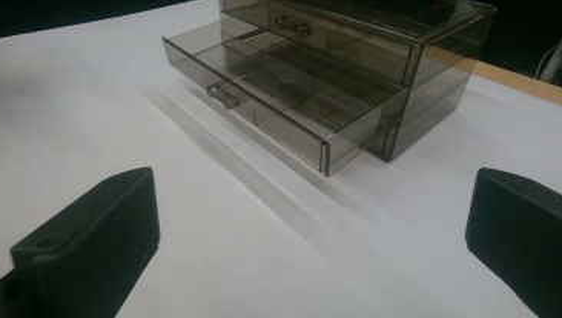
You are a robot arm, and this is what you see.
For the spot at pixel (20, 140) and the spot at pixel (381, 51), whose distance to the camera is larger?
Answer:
The farther one is the spot at pixel (20, 140).
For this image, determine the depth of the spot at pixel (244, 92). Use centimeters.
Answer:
26 centimetres, roughly.
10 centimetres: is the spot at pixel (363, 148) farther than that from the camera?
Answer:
yes
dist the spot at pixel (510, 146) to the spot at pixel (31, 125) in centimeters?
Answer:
They're about 45 centimetres apart.
